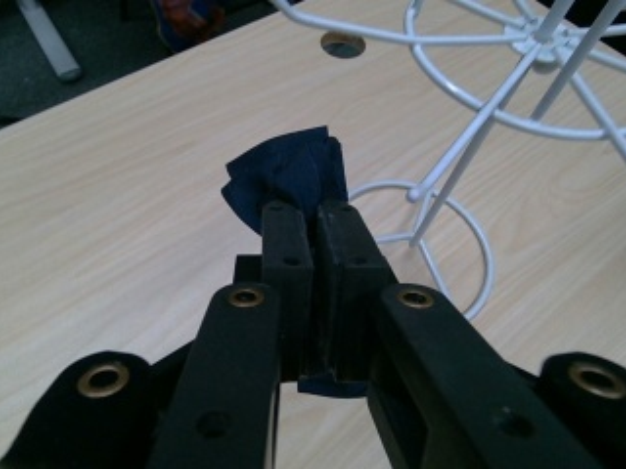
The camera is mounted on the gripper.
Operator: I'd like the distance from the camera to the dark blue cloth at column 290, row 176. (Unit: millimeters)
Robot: Approximately 129 millimeters.
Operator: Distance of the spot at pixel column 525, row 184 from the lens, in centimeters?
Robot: Looks like 40.5 centimeters.
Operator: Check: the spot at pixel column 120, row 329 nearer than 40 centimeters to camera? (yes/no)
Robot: yes
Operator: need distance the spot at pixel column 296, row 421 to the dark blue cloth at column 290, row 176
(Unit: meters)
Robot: 0.207 meters or so.
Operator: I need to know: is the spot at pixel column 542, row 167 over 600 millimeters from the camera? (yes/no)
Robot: no
